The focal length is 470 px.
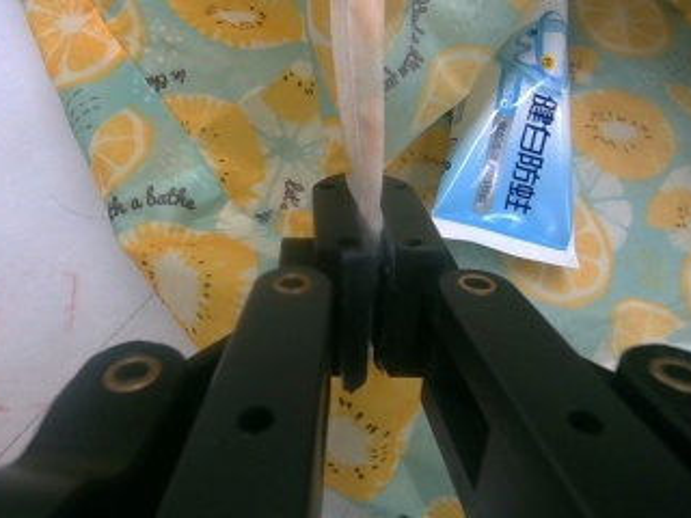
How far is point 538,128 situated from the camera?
17.1cm

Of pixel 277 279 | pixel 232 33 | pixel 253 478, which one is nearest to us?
pixel 253 478

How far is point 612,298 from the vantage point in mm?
180

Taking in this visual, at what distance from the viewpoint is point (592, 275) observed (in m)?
0.181

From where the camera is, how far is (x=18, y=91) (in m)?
0.167

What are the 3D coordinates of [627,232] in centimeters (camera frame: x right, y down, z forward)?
(11.2, -1.1, 19.1)

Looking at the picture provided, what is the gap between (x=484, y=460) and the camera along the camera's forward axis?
66mm

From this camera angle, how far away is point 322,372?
0.063 meters

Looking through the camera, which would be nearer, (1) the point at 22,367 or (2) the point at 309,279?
(2) the point at 309,279

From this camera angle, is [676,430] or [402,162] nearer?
[676,430]

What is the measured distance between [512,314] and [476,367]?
0.49 inches

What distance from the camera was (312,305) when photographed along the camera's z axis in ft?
0.251

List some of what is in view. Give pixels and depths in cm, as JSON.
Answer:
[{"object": "pale drawstring", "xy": [357, 106], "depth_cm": 9.3}]

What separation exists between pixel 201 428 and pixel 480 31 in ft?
0.511

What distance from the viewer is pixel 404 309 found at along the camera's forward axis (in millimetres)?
89

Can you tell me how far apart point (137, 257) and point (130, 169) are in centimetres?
3.2

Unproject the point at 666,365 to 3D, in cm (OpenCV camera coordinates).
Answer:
(4.5, 1.5, 6.7)

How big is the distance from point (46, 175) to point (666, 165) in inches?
9.62
